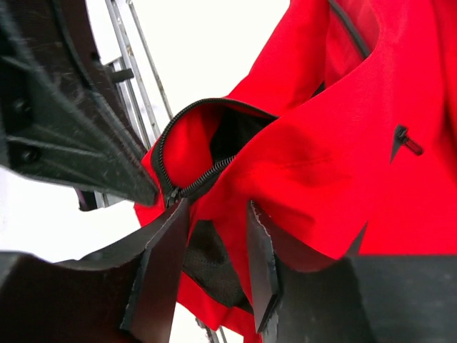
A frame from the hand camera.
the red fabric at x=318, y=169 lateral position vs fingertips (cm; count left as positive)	-5.3
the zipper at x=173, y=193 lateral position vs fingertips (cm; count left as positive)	2.4
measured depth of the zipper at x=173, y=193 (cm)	15.4
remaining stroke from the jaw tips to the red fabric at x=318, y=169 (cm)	1.5
